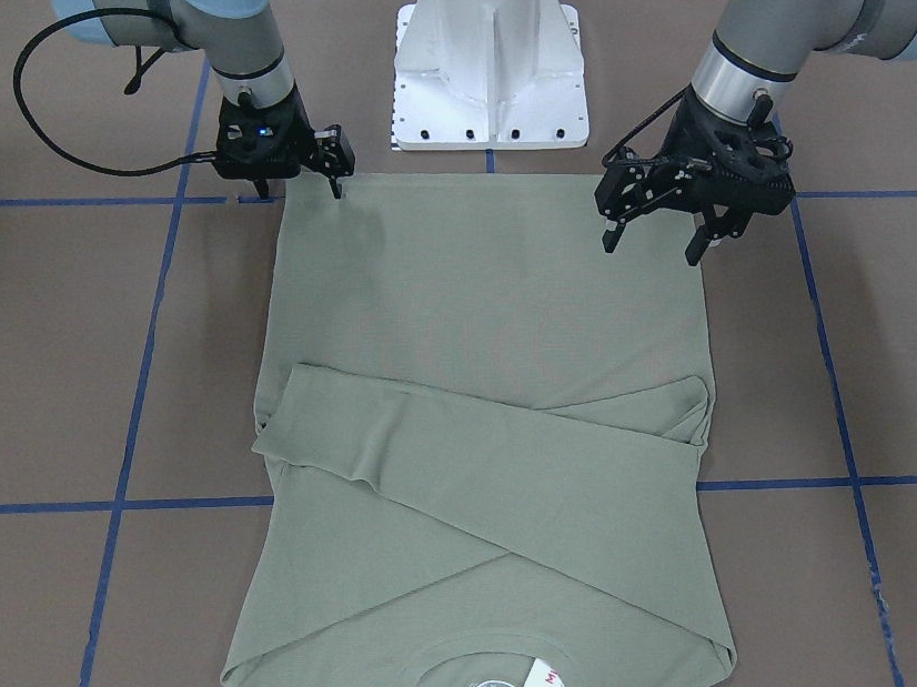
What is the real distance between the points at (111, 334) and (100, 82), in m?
0.41
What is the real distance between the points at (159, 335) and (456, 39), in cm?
51.3
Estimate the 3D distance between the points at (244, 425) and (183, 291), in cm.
19.9
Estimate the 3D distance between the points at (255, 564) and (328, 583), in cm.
7.8
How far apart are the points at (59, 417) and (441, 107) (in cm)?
60.7
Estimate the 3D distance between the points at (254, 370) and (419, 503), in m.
0.26
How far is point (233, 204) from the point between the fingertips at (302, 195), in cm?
8.8
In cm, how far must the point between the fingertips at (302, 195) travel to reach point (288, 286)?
13.2
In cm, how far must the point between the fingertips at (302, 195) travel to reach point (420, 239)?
16.1
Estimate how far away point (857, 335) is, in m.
0.93
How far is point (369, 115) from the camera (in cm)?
104.9
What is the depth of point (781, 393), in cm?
89.6
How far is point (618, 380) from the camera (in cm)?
89.1
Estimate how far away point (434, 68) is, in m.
1.04
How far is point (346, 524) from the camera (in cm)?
80.8
